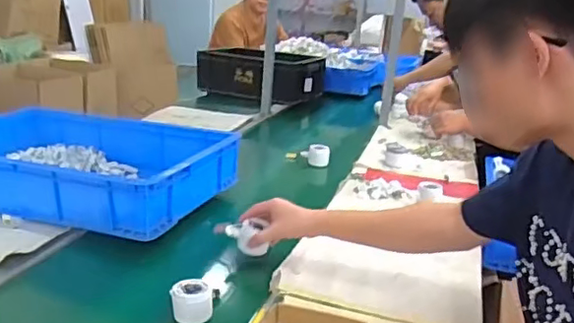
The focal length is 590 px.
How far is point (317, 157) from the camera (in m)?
1.76
